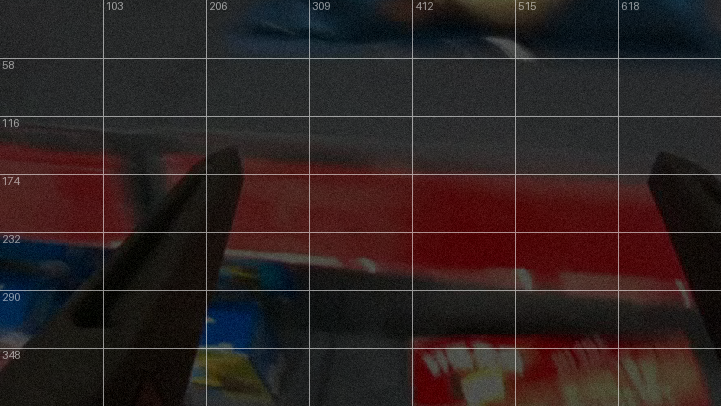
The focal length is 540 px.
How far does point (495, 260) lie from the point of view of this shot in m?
0.201m
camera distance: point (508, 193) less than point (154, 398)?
No
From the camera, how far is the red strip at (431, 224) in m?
0.197m
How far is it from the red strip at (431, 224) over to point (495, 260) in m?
0.029m
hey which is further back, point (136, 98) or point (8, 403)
Point (136, 98)
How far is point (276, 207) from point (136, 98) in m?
0.075m
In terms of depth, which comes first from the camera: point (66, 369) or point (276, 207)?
Point (66, 369)
